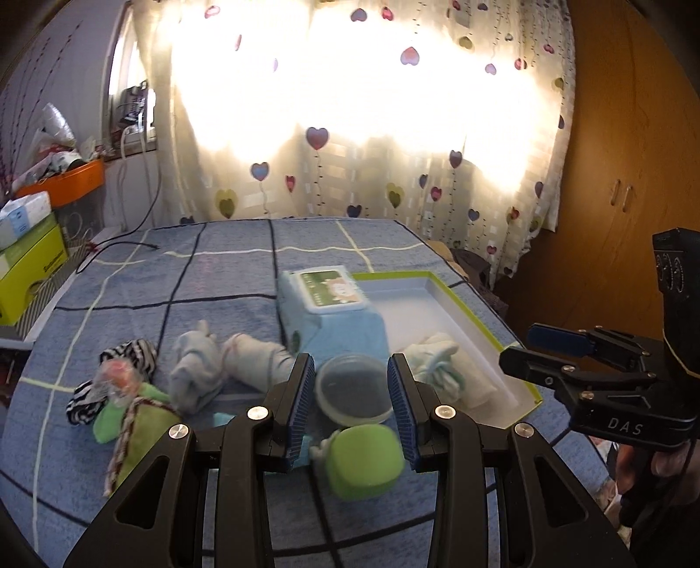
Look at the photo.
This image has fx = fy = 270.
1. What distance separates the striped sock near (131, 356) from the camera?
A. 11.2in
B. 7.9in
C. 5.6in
B
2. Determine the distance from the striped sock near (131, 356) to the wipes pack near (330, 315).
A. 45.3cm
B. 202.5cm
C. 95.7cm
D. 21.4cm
D
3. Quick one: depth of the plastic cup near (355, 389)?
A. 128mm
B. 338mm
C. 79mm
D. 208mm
D
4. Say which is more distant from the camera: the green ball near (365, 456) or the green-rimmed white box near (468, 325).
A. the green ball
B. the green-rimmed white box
B
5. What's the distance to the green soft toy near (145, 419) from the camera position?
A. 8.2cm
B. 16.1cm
B
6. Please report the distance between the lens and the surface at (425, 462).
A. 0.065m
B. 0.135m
A
